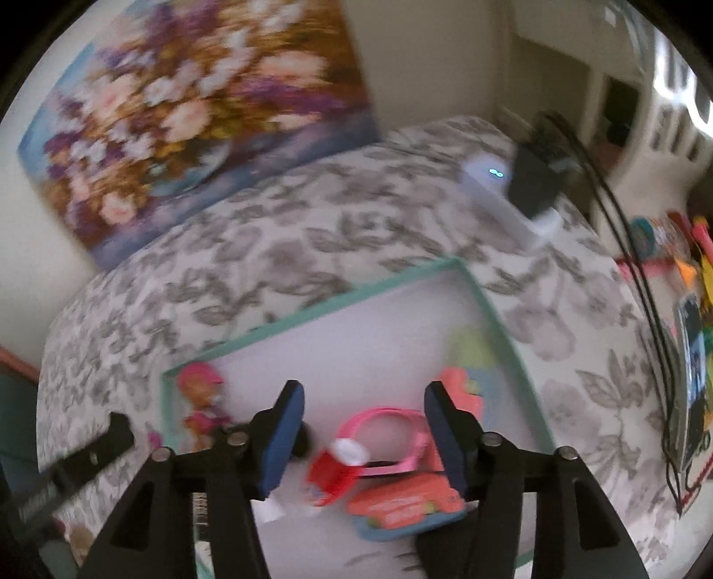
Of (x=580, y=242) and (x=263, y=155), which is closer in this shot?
(x=580, y=242)

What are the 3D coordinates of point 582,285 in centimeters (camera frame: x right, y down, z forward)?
(20.6, -2.7, 19.4)

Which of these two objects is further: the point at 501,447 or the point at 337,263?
the point at 337,263

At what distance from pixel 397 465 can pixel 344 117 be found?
38.6 cm

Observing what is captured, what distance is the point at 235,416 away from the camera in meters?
0.20

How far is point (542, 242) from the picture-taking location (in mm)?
211

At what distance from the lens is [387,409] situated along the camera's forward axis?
175mm

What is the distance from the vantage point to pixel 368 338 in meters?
0.21

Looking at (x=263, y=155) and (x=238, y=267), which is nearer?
(x=238, y=267)

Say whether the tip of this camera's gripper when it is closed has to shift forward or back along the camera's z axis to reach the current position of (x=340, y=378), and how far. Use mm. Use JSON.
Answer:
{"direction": "forward", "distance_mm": 74}

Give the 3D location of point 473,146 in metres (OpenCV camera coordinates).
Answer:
(0.152, -0.226, 0.298)

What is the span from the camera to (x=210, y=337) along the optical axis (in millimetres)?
247

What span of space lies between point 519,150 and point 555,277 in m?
0.12

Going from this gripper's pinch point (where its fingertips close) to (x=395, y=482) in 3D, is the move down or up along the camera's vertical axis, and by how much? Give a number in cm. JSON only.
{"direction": "down", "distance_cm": 7.3}

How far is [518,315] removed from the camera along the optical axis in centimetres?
19.8

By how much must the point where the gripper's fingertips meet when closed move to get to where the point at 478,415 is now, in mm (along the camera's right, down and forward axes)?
(74, 29, 26)

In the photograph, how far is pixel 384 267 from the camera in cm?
24.0

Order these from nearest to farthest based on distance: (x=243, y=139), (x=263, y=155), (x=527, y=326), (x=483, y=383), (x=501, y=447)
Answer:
(x=501, y=447) < (x=483, y=383) < (x=527, y=326) < (x=243, y=139) < (x=263, y=155)

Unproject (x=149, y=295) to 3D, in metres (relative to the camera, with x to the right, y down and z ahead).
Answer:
(-0.303, -0.027, 0.305)

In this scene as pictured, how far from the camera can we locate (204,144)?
0.911ft

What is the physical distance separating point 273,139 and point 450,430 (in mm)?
382

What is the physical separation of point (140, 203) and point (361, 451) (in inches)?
18.56

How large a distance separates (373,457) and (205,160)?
41.2 centimetres

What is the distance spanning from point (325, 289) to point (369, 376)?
89 mm

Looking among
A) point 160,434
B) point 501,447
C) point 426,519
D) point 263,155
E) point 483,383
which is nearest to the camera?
point 501,447

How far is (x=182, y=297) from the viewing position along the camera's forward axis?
0.928 ft

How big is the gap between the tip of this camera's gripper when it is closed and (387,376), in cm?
7.1
